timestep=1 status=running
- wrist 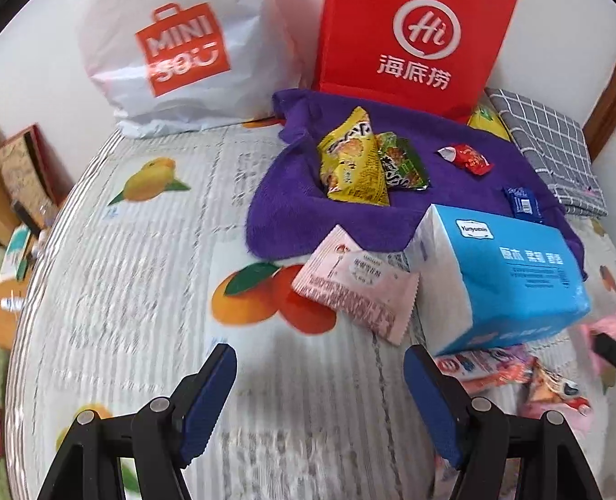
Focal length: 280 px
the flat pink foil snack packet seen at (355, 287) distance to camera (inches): 6.8
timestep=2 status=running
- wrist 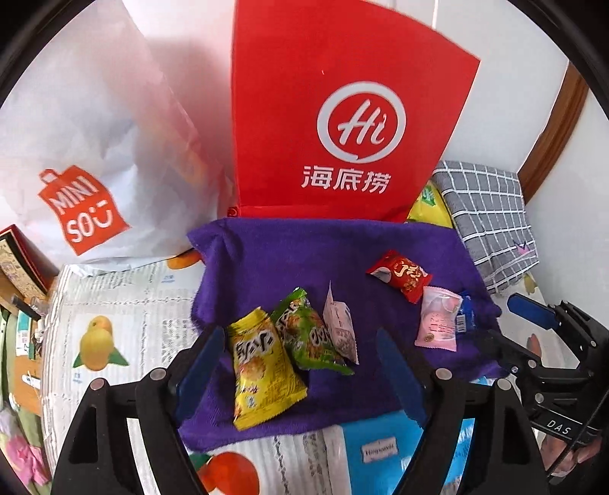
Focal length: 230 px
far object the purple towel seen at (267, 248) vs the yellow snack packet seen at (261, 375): purple towel
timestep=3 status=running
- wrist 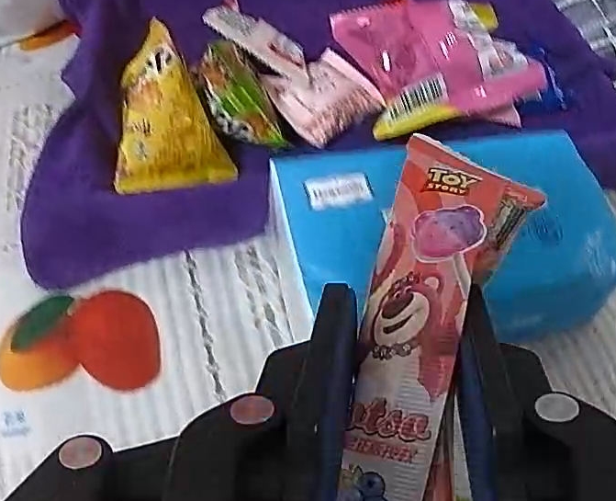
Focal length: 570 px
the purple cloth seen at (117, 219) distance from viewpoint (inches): 10.0
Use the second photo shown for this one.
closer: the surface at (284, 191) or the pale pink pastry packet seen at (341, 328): pale pink pastry packet seen at (341, 328)
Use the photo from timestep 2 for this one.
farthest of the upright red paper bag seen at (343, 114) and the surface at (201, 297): surface at (201, 297)
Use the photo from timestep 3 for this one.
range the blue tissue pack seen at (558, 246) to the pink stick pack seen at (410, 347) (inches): 6.0
